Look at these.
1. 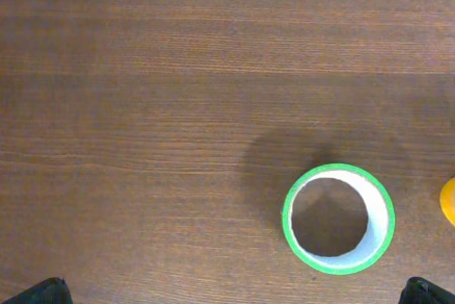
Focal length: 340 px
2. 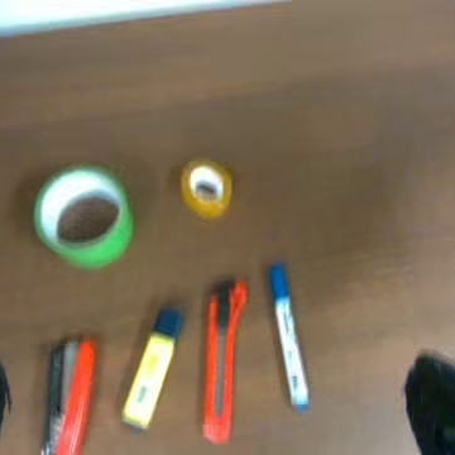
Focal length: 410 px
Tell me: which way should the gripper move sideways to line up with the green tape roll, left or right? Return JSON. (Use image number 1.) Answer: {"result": "right"}
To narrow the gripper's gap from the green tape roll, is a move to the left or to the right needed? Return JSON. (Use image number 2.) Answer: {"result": "left"}
